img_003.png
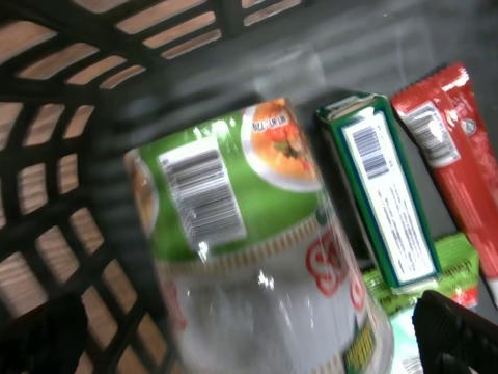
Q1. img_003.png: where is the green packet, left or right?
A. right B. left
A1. A. right

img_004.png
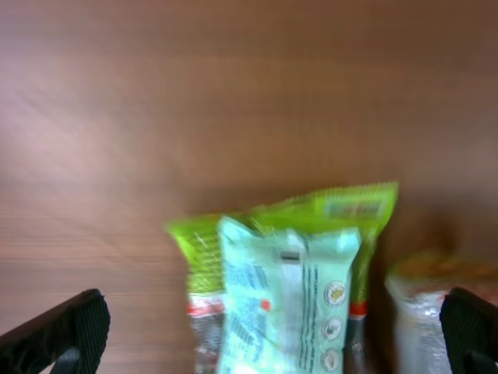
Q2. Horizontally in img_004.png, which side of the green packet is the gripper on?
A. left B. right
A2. A. left

